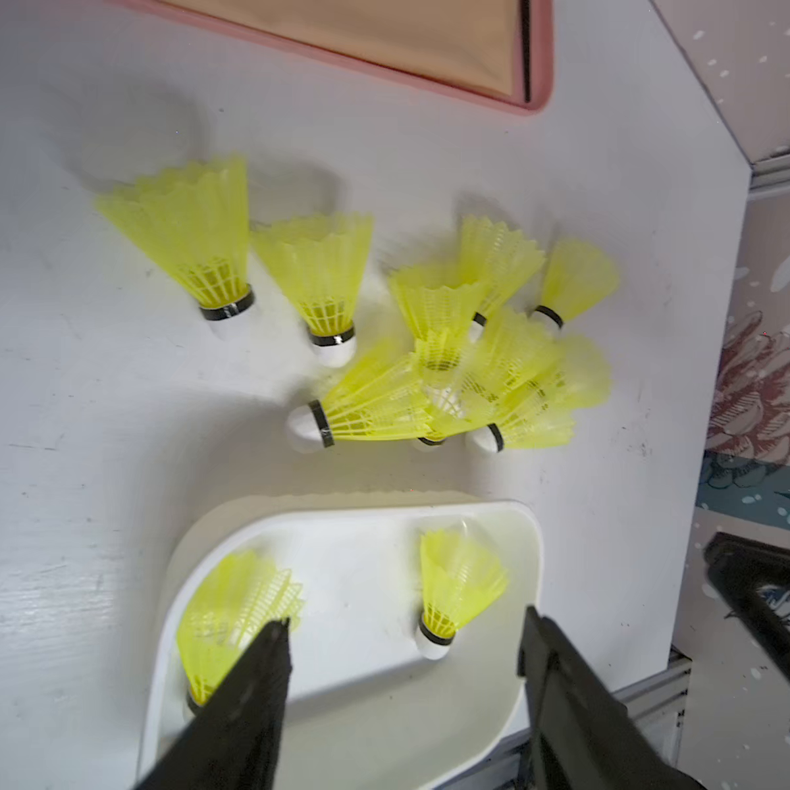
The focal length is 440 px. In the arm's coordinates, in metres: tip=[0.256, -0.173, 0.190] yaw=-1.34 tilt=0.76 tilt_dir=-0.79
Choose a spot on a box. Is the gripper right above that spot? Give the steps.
Box: at (368, 683)
Going straight down, the gripper lands at: (202, 464)
Offset right in the picture ≈ 0.099 m
Offset up in the picture ≈ -0.162 m
Picture right, in the arm's axes = (cos(yaw), sin(yaw)) = (cos(-1.34), sin(-1.34)) = (0.229, -0.973)
Picture up, in the arm's axes = (-sin(yaw), cos(yaw)) = (0.973, 0.229)
Move = offset right * picture right + offset up * picture up = 0.099 * (0.229, -0.973) + (-0.162) * (0.973, 0.229) = (-0.135, -0.133) m
Goal = tip + move = (0.256, -0.173) + (-0.135, -0.133) = (0.121, -0.306) m
Length of the move = sqrt((-0.135)^2 + (-0.133)^2) = 0.190 m
Lined up (within 0.02 m)? 0.190 >= 0.02, so no
